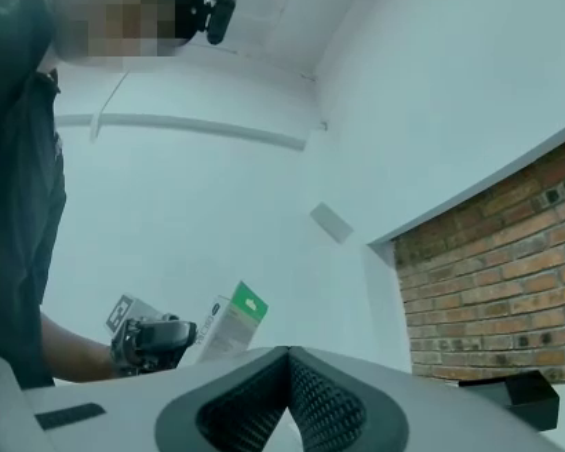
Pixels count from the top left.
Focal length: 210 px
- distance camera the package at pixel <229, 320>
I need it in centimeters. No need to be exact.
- 19 cm.
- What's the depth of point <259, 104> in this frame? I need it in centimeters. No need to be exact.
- 136 cm.
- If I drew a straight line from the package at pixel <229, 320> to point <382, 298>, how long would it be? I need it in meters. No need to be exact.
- 0.90 m.
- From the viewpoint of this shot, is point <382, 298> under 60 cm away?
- No.
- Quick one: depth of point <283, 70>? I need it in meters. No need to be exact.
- 1.69 m.
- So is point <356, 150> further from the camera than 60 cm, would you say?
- Yes.
